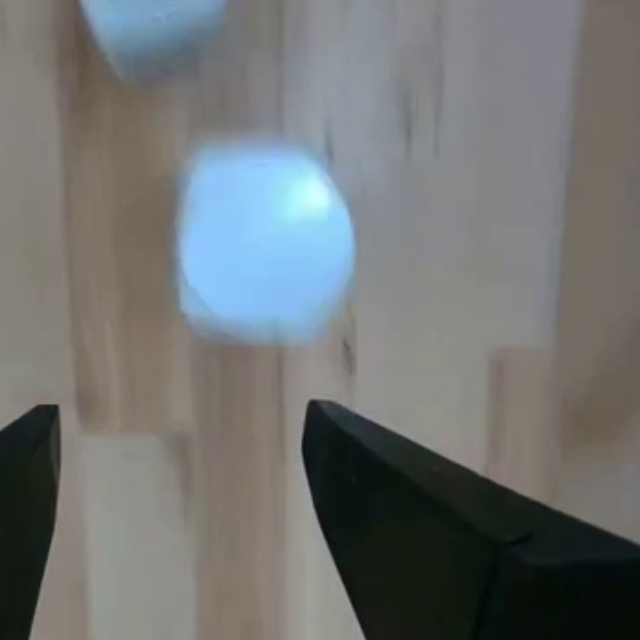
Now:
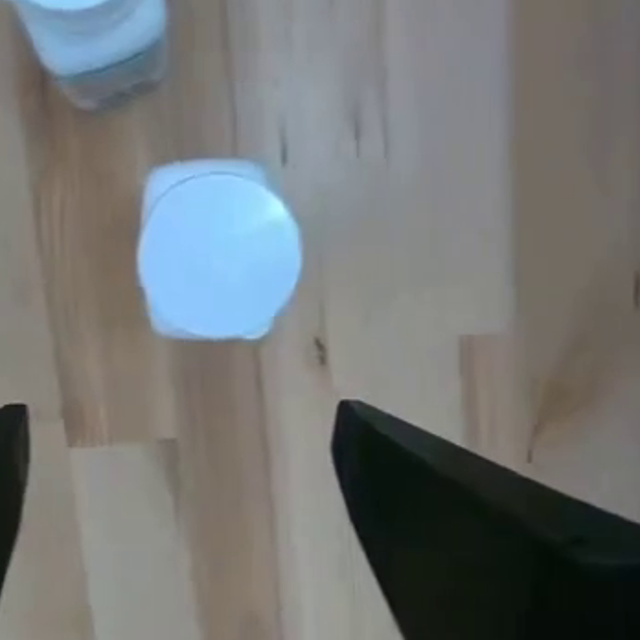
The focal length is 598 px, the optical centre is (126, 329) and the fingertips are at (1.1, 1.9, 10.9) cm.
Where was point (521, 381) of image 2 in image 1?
[551, 400]
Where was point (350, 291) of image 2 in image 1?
[384, 294]
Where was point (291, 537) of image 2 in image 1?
[299, 542]
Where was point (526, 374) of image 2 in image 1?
[557, 393]
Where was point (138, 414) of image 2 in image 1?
[154, 405]
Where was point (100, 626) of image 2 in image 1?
[97, 618]
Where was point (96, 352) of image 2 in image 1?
[115, 336]
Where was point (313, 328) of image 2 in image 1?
[342, 329]
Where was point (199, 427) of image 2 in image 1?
[215, 423]
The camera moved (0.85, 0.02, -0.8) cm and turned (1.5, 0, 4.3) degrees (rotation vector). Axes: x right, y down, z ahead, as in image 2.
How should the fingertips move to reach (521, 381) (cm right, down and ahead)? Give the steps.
Same point in image 1: (551, 400)
Lens distortion: small
Without the rotation = (551, 400) rotated by (-1.5, 0, -4.3) degrees = (557, 384)
Shift in x = 557 - 521 = 36 px
Pixels from centre = 557 - 126 = 431 px
Depth = (focal length * move right - pixels from centre * move ahead) / shift = (598 * 0.85 - 431 * (-0.8)) / 36 = (508.3 - (-344.8)) / 36 = 853.1 / 36 = 23.7 cm
Right of the camera ≈ 15.8 cm
Down from the camera ≈ 2.1 cm
Offset = (right, down, depth) - fingertips = (15.8, 2.1, 23.7) - (1.1, 1.9, 10.9) = (14.7, 0.2, 12.8) cm
Between the fingers? no
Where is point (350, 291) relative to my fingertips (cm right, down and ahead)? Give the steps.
Same point in image 1: (384, 294)
Lens distortion: small
Without the rotation = (384, 294) rotated by (-1.5, 0, -4.3) degrees = (381, 290)
Shift in x = 381 - 350 = 31 px
Pixels from centre = 381 - 126 = 255 px
Depth = (focal length * move right - pixels from centre * move ahead) / shift = (598 * 0.85 - 255 * (-0.8)) / 31 = (508.3 - (-204)) / 31 = 712.3 / 31 = 23.0 cm
Right of the camera = (x - centre x) * depth / focal length = (350 - 126) * 23.0 / 598 = 8.6 cm
Down from the camera = (y - centre y) * depth / focal length = (291 - 329) * 23.0 / 598 = -1.5 cm
Offset = (right, down, depth) - fingertips = (8.6, -1.5, 23.0) - (1.1, 1.9, 10.9) = (7.5, -3.4, 12.1) cm
Between the fingers? no
